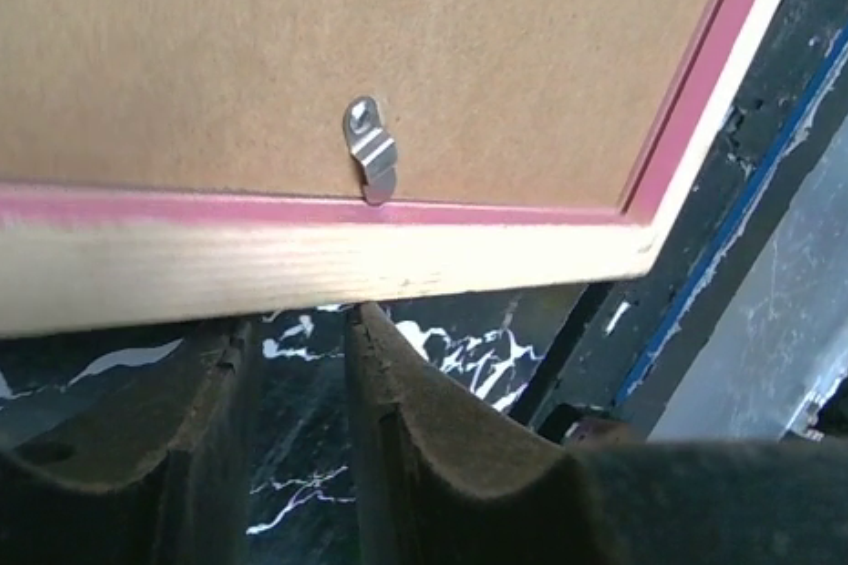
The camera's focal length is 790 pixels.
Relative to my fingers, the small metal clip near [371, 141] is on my right.
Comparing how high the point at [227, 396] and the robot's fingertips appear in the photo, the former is lower.
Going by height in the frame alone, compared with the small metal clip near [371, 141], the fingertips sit lower.
